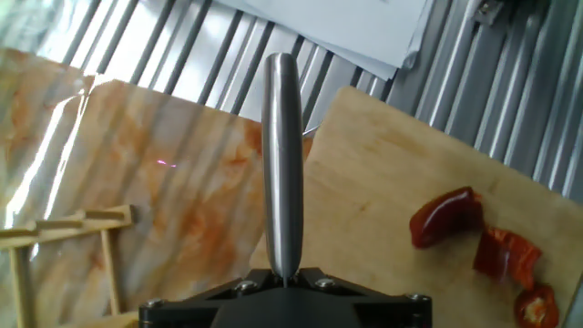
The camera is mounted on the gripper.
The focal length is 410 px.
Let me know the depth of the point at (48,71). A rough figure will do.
47 cm

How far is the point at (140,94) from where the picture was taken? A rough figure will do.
47 cm

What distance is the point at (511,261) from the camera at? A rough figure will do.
44 cm

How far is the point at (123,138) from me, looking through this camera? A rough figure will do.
46 cm

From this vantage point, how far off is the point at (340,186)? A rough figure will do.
46 cm

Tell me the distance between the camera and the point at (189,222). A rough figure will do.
46 cm

